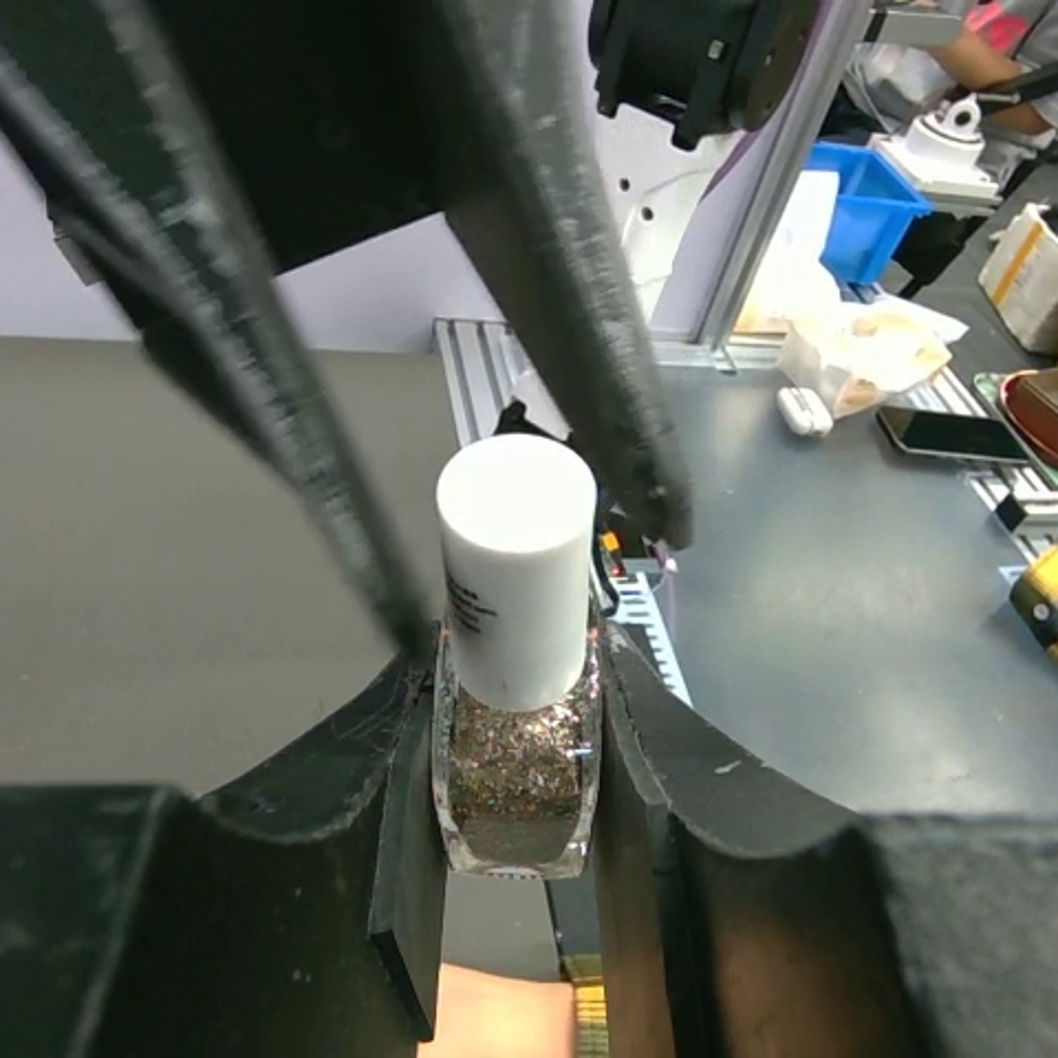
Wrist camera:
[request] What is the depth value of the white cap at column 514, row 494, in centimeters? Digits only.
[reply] 8.0
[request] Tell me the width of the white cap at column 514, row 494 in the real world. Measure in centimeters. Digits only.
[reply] 1.4
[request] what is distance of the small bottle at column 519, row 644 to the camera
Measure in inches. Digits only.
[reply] 3.4
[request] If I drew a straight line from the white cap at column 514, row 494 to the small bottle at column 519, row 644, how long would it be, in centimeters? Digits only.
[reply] 1.7
